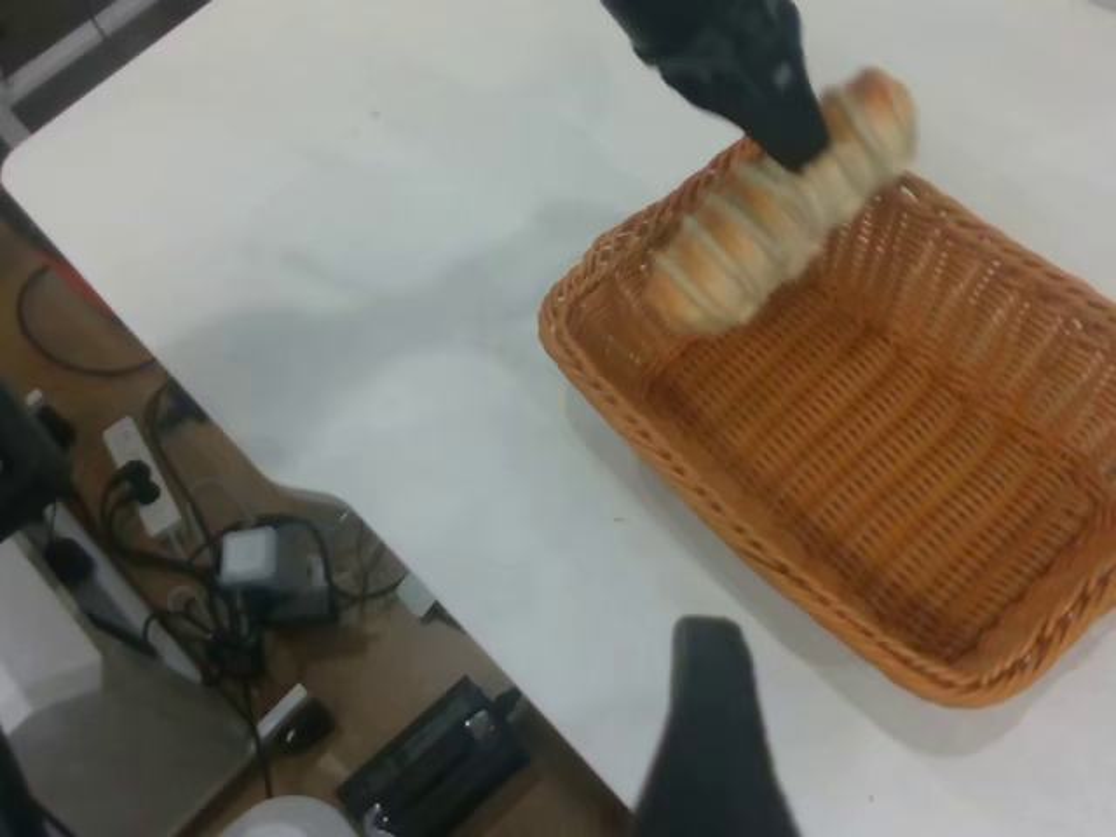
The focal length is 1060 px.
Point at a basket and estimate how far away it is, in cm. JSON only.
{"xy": [897, 443], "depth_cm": 56.3}
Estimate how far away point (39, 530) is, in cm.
157.9
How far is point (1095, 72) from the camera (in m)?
0.66
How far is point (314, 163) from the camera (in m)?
0.76
